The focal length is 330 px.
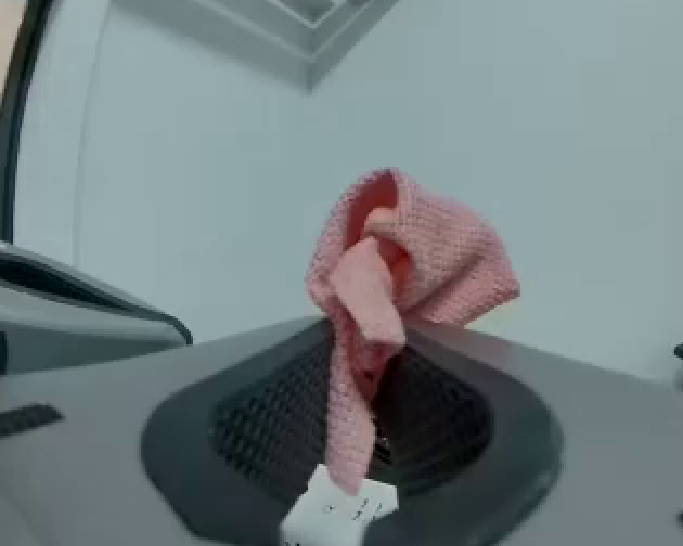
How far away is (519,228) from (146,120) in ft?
3.90

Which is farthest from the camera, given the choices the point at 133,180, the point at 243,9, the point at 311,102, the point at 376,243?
the point at 311,102

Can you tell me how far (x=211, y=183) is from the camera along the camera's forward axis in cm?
101.1

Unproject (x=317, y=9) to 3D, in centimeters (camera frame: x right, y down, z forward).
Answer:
(-13.9, -120.8, 119.6)

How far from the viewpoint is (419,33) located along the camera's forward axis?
99.7cm

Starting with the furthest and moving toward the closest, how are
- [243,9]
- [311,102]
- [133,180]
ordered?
[311,102] → [243,9] → [133,180]

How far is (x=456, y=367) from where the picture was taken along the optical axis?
0.256 ft

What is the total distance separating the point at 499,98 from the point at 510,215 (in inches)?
15.89

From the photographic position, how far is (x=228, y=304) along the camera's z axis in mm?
1142

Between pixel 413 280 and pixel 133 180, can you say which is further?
pixel 133 180

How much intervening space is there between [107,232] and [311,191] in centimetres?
84.0

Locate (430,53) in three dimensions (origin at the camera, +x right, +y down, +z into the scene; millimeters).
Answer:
(332, -801, 995)

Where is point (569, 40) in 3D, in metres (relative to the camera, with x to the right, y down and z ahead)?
(0.761, -0.710, 0.733)

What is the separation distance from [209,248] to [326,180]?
1.865 ft

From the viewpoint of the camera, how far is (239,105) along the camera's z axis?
1039 mm

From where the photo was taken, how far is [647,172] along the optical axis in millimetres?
731

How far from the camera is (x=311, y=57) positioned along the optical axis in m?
1.28

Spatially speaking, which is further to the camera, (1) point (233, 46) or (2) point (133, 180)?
(1) point (233, 46)

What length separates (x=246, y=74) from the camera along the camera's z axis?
102.9 cm

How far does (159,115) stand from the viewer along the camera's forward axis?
2.669ft

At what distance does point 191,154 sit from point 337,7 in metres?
0.98

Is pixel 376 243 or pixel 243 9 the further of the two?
pixel 243 9

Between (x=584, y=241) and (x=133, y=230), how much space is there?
1.32 metres
